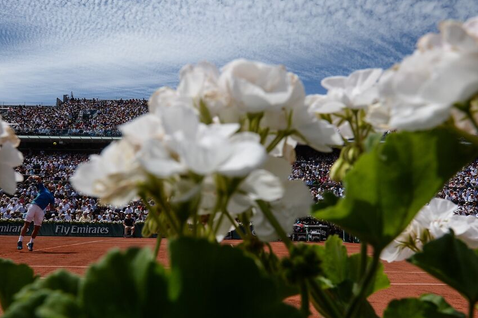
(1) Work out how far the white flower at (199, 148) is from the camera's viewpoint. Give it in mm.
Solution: 180 millimetres
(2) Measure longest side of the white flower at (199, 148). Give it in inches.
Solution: 2.0 inches
